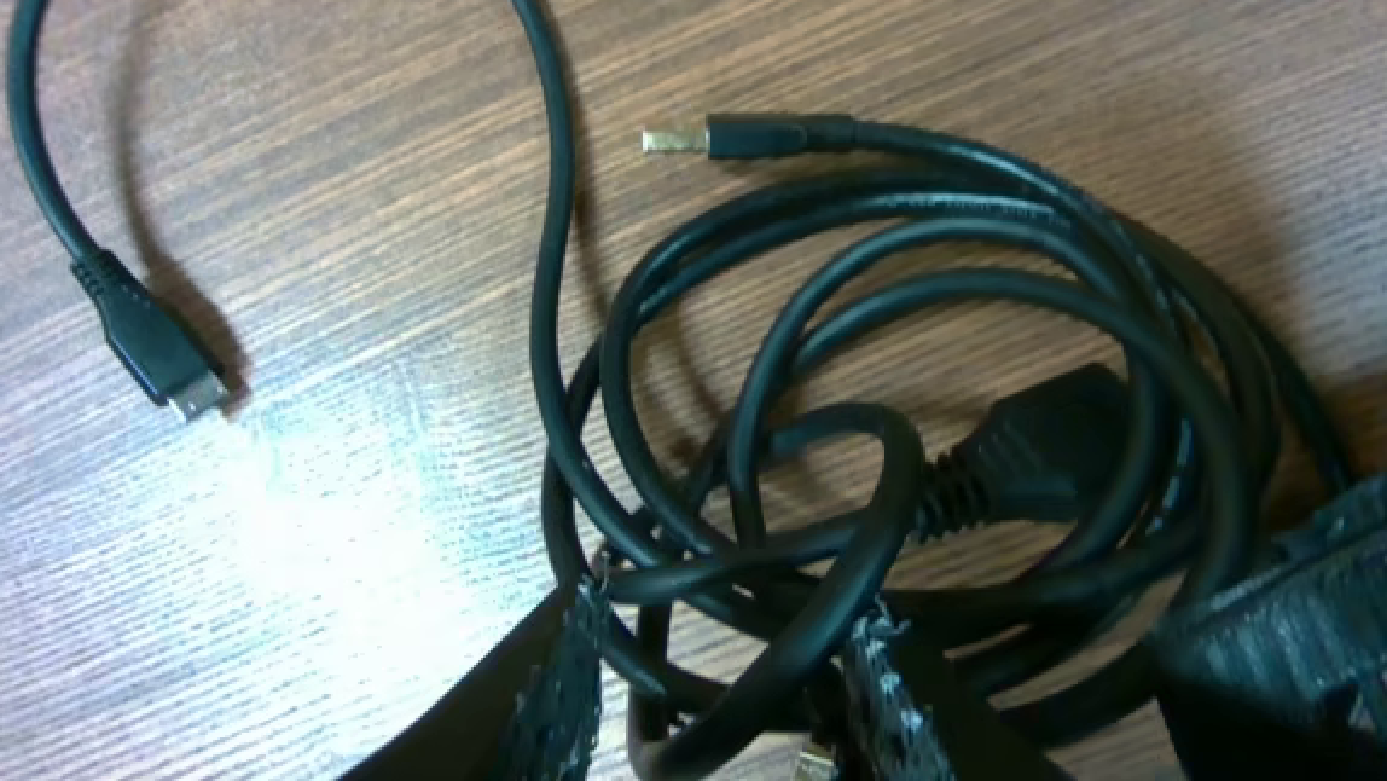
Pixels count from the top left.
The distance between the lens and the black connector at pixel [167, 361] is 17.2 cm.
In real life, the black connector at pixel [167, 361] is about 4.5 cm long.
